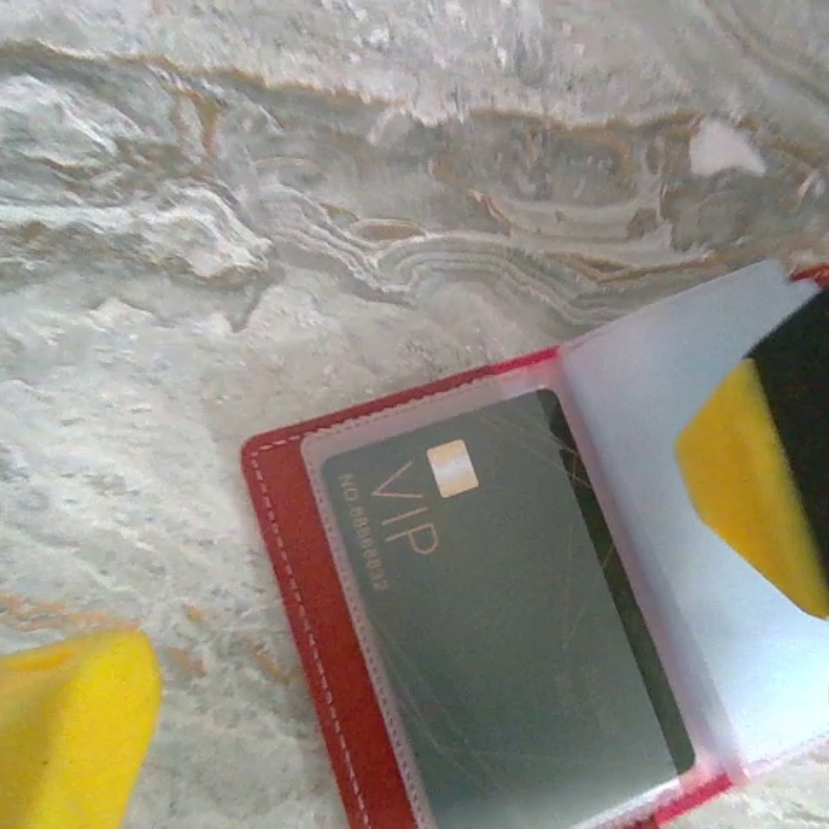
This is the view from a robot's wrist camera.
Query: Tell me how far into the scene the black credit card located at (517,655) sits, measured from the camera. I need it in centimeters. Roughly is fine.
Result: 14 centimeters
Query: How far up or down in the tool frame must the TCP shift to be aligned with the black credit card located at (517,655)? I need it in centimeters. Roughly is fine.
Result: 3 centimeters down
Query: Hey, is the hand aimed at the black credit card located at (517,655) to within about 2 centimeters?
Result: no
